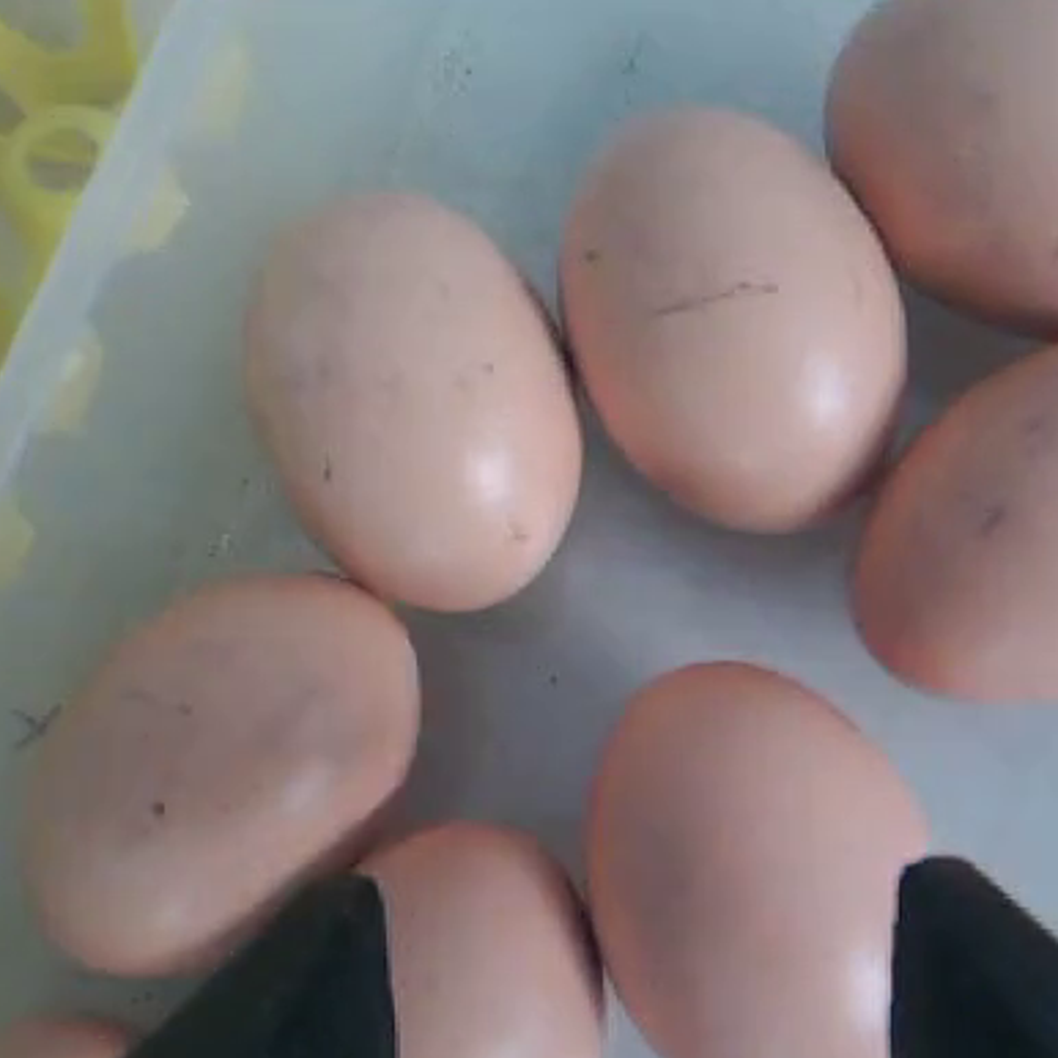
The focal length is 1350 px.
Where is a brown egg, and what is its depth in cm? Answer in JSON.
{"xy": [730, 294], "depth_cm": 16.5}
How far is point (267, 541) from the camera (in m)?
0.206
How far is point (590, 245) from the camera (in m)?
0.171
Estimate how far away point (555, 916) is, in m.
0.166
